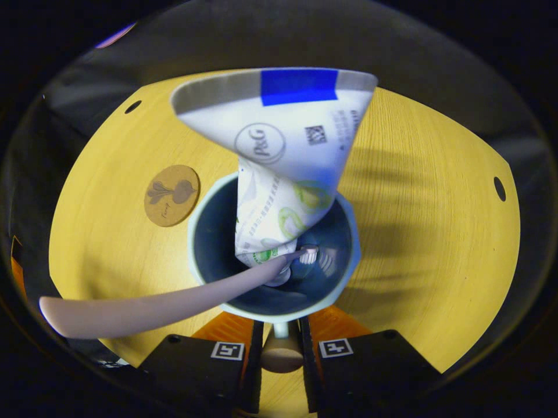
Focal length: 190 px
Query: Who is nearer to the camera, the surface at column 157, row 116 or the surface at column 183, row 151?
Result: The surface at column 183, row 151.
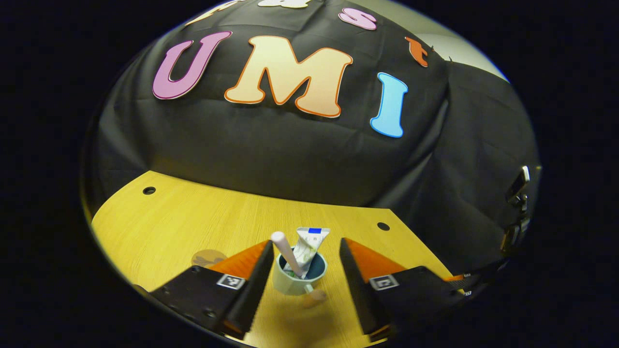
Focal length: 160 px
Query: Who is nearer to the camera, the surface at column 265, row 83 or the surface at column 321, row 260?
Result: The surface at column 321, row 260.
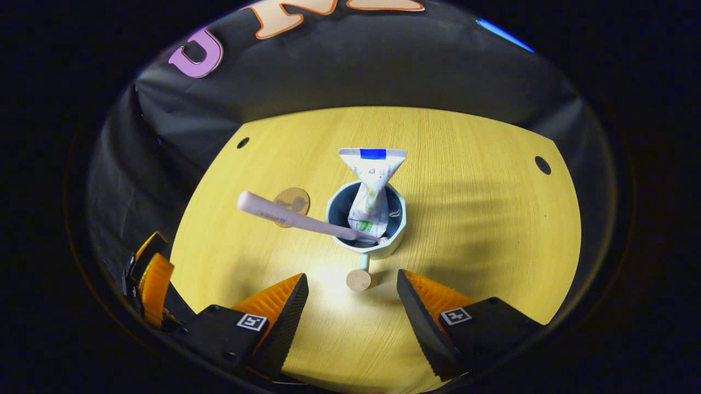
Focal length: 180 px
Query: Who is nearer to the camera, the surface at column 463, row 313 or the surface at column 364, row 284?
Result: The surface at column 463, row 313.
